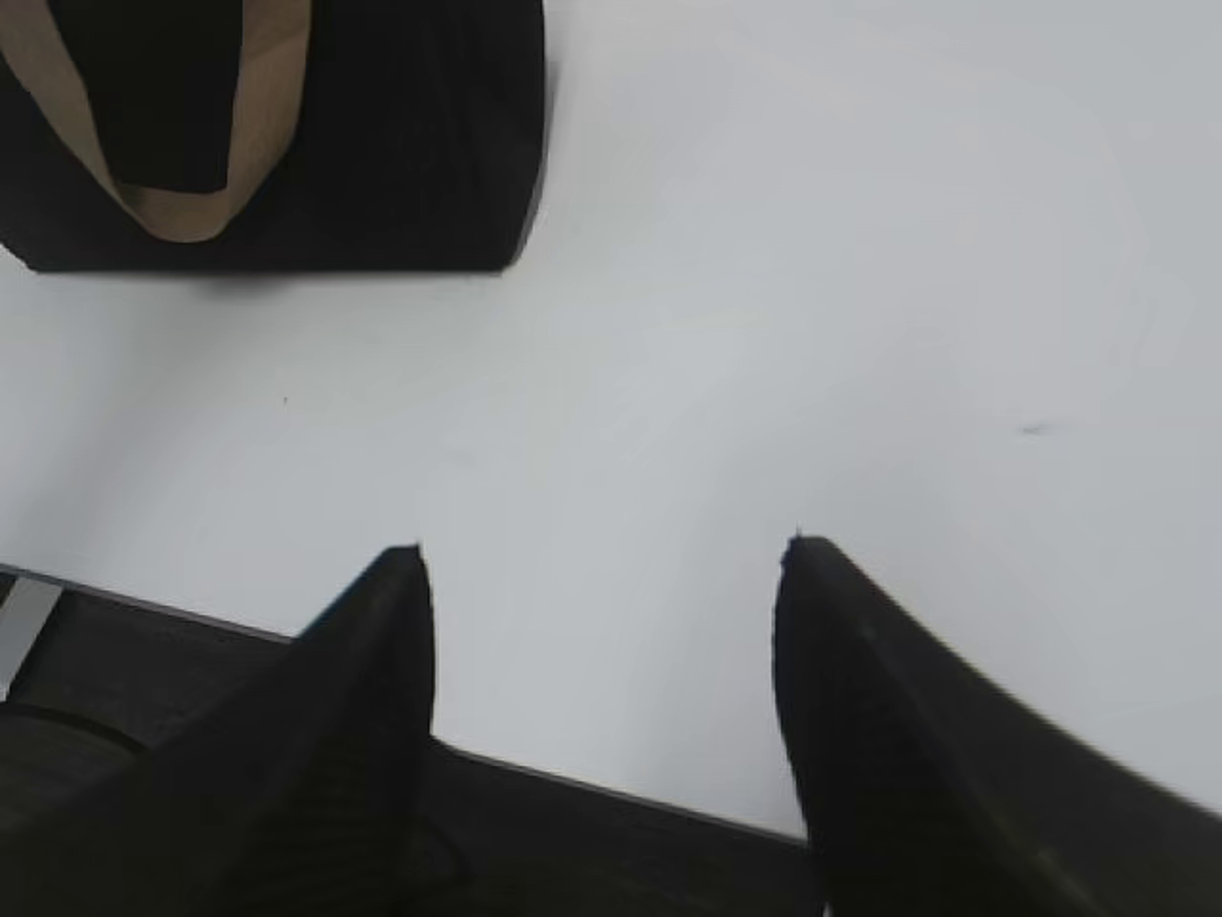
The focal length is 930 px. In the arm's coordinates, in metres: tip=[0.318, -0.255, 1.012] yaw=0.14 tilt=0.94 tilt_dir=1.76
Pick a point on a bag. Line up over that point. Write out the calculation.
Bag: at (323, 136)
Spot straight below the gripper: (643, 828)
Gap right in the picture ~ -0.124 m
Gap up in the picture ~ 0.263 m
Picture right, in the arm's axes = (cos(yaw), sin(yaw)) = (cos(0.14), sin(0.14)) = (0.990, 0.140)
Picture up, in the arm's axes = (-sin(yaw), cos(yaw)) = (-0.140, 0.990)
Move = gap right * picture right + gap up * picture up = -0.124 * (0.990, 0.140) + 0.263 * (-0.140, 0.990) = (-0.160, 0.243) m
Target = tip + move = (0.318, -0.255) + (-0.160, 0.243) = (0.158, -0.012) m
Length of the move = sqrt((-0.160)**2 + 0.243**2) = 0.291 m
Lined up before moving (within 0.02 m)? 0.291 >= 0.02, so no
